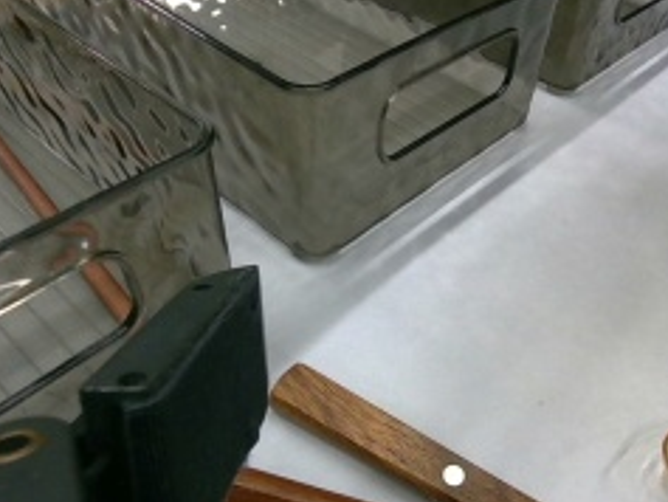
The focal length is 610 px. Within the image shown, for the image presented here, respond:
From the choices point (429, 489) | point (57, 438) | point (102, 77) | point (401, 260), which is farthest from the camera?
point (401, 260)

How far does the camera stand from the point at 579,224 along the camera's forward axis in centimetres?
25.2

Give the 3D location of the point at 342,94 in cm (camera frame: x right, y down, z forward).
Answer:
(0.3, -4.8, 19.1)

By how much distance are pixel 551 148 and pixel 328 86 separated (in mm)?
151

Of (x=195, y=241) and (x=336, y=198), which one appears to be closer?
(x=195, y=241)

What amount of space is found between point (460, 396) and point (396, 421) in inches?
1.14

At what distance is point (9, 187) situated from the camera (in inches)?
10.53

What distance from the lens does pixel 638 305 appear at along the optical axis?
0.720ft

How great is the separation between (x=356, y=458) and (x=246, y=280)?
0.107 metres

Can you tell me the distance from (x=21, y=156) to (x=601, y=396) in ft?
0.824

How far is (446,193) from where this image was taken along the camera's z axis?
0.267 m

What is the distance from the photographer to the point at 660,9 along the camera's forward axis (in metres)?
0.351

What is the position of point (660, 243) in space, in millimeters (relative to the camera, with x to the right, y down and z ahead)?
(139, -3, 243)

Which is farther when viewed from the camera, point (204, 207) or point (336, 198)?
point (336, 198)

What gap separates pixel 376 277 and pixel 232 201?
0.225ft

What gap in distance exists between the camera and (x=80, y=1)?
266 millimetres

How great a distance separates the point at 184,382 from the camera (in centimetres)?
7.2

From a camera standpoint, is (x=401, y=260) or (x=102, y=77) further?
(x=401, y=260)

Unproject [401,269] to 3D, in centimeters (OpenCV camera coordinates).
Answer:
(2.7, 0.7, 23.5)

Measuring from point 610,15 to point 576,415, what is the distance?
222 millimetres

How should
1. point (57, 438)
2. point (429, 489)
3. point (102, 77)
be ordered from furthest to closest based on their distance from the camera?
point (102, 77) → point (429, 489) → point (57, 438)

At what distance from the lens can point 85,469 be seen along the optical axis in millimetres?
66

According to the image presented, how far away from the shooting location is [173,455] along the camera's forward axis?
0.227 ft
